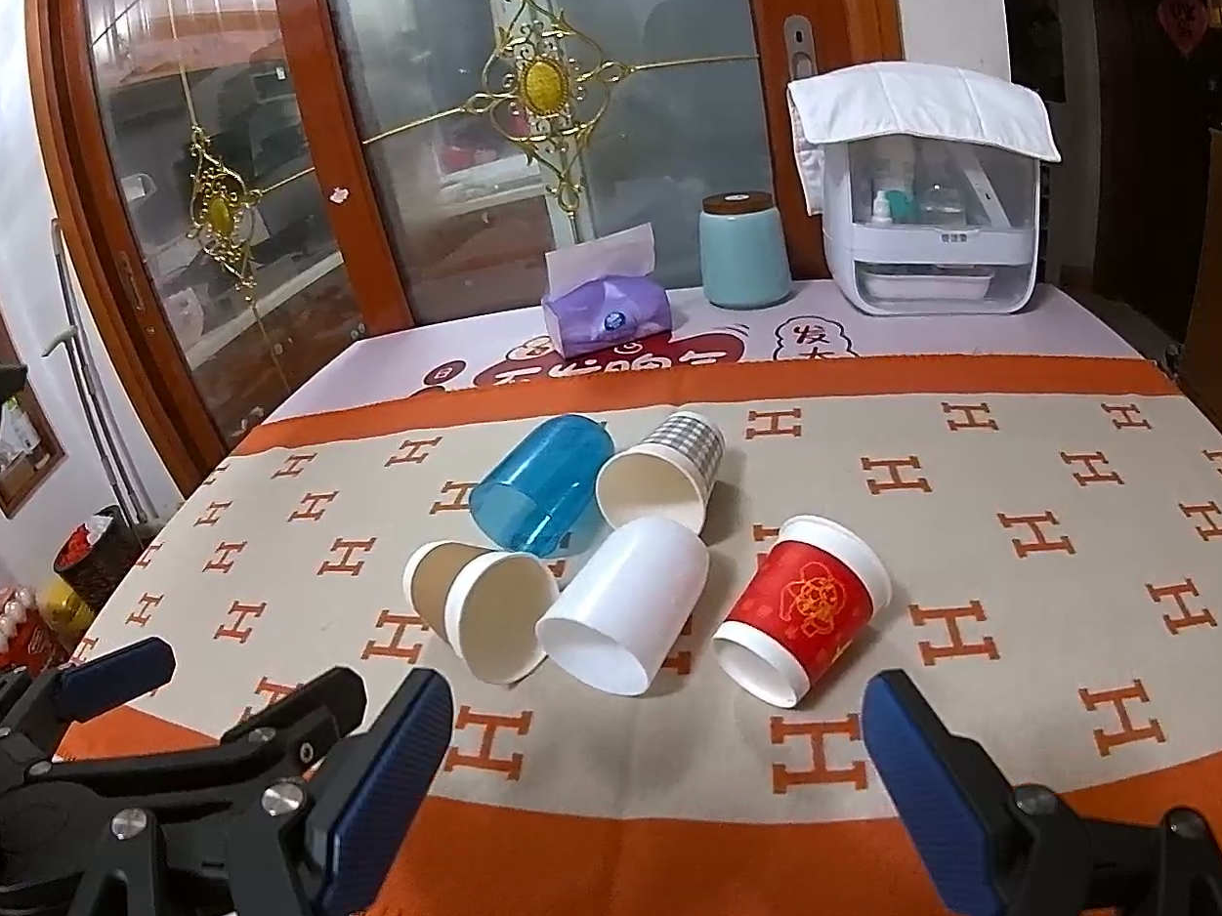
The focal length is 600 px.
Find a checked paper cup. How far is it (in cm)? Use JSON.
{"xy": [663, 476], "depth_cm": 36.4}
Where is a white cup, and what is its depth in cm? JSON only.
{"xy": [632, 607], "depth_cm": 28.9}
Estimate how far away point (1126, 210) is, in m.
2.054
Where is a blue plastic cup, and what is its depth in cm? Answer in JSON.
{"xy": [541, 485], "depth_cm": 37.8}
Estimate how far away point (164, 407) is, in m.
1.041
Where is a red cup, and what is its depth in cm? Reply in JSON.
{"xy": [803, 609], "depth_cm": 26.5}
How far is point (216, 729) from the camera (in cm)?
31.0
